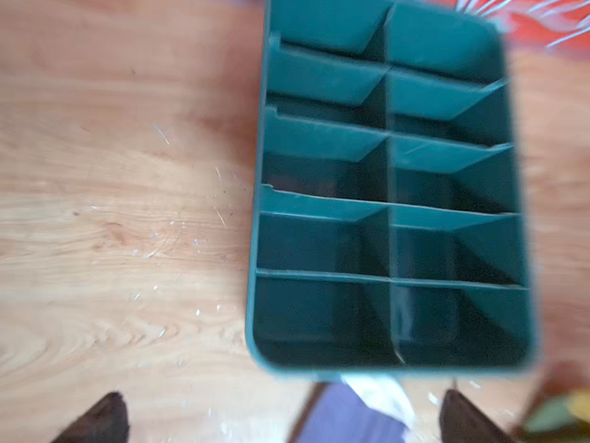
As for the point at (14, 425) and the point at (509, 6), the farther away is the point at (509, 6).
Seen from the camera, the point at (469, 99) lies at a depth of 330 mm.
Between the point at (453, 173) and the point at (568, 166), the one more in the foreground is the point at (453, 173).
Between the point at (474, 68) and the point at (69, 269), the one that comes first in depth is the point at (69, 269).
